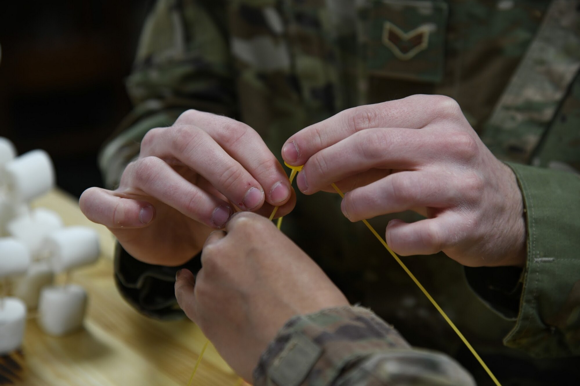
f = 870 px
[request] Could you tell me the width of the white marshmallow at (34, 228)?
[reply] Around 0.9 in.
